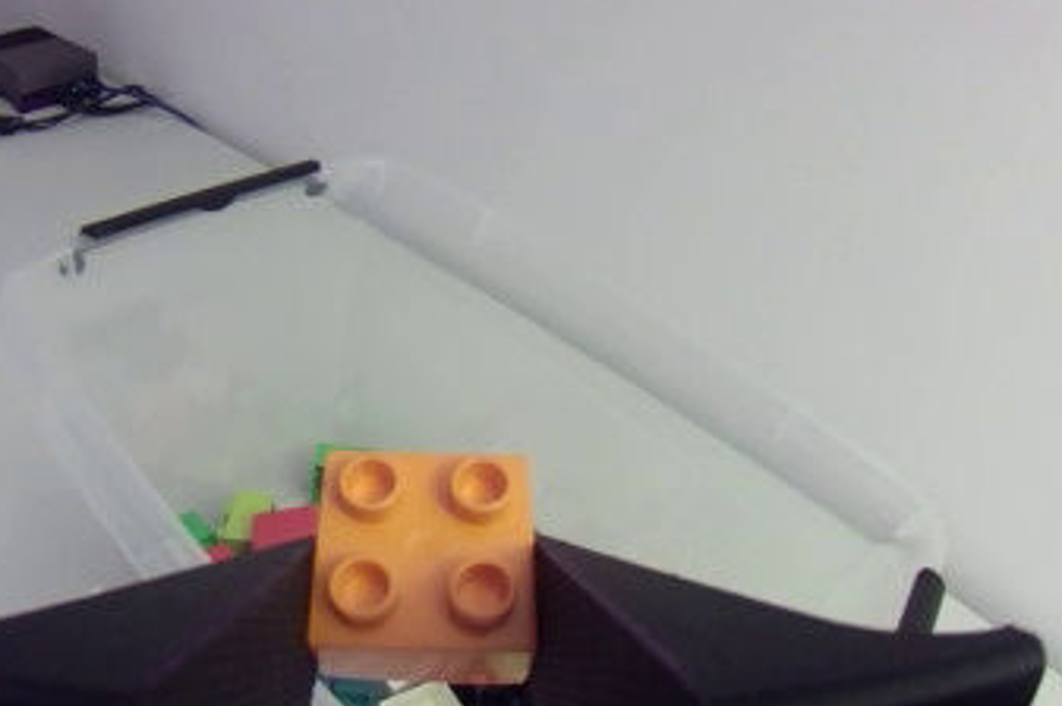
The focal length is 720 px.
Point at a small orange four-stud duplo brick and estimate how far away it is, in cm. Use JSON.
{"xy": [427, 565], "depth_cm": 9.5}
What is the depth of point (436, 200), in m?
0.30
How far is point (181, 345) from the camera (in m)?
0.28
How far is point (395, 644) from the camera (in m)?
0.09
